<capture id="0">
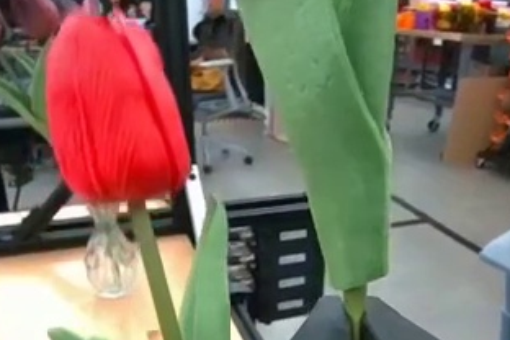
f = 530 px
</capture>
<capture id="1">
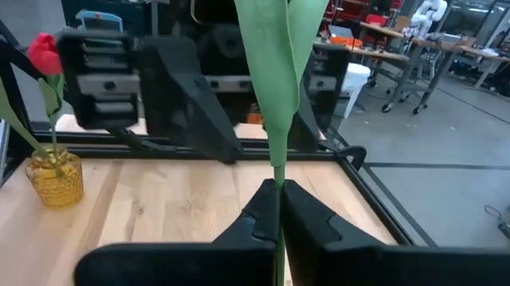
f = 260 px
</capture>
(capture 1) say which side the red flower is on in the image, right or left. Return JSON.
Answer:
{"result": "left"}
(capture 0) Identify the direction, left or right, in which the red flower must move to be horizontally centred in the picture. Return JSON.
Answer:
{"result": "right"}
